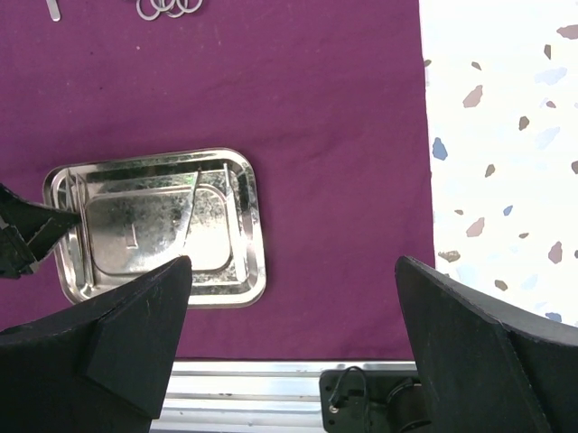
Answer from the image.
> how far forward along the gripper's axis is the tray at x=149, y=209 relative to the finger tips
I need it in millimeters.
Roughly 172 millimeters ahead of the tips.
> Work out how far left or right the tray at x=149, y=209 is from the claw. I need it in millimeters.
About 157 millimeters left, I think.
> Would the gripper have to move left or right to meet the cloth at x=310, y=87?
I'm going with right.
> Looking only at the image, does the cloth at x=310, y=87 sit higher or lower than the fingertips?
The cloth at x=310, y=87 is higher in the image.
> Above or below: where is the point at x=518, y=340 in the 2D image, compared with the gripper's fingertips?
The point at x=518, y=340 appears below the gripper's fingertips in the 2D image.
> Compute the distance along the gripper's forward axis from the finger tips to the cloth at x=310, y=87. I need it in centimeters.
The cloth at x=310, y=87: 23.0 centimeters.
